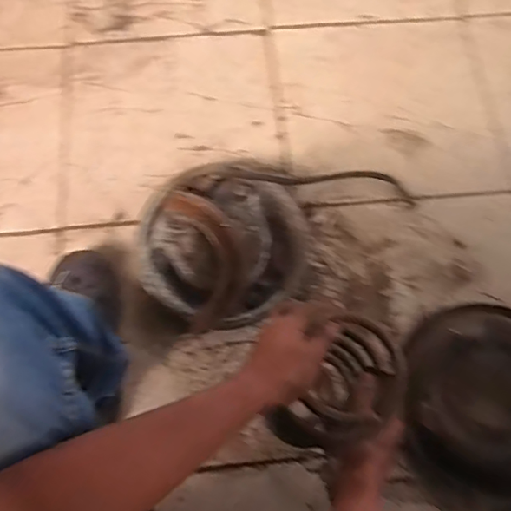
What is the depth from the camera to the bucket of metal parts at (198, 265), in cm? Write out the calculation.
Opposite edges: (136, 245), (312, 245)
Actual size across the line of sight ≈ 29.6 cm
Size in pixels = 312 - 136 = 176 px
Focal length ≈ 510 px
Distance from the camera = focal length * actual size / size in pixels = 510 * 29.6 / 176 = 85.8 cm
